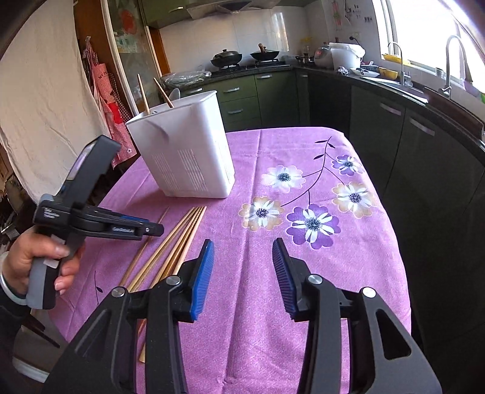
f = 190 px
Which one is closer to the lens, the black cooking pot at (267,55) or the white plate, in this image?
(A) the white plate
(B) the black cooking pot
(A) the white plate
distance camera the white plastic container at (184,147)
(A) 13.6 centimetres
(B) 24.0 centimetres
(B) 24.0 centimetres
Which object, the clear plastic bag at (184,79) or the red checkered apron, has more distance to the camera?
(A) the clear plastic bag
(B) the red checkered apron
(A) the clear plastic bag
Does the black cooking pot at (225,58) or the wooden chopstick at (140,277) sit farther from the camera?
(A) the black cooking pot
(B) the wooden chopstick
(A) the black cooking pot
